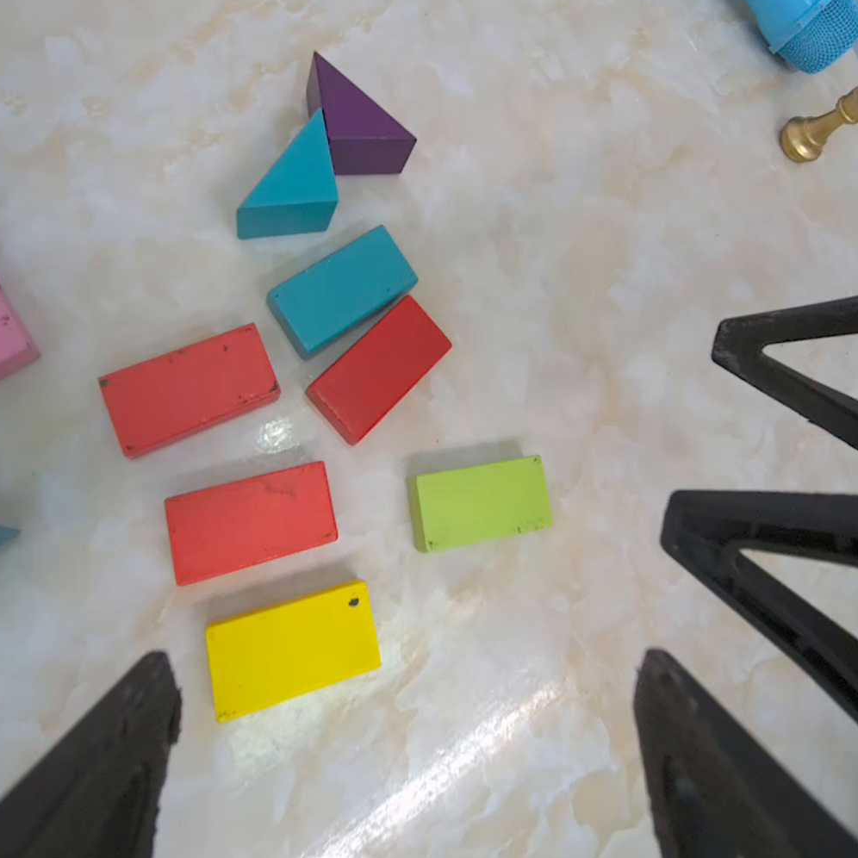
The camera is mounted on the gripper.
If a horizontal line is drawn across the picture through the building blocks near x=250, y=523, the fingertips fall below it.
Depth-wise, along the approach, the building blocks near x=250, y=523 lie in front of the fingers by 10.6 cm.
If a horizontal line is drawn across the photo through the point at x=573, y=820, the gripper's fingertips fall above it.
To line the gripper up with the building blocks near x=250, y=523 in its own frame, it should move 6.0 cm to the left and 6.1 cm down.
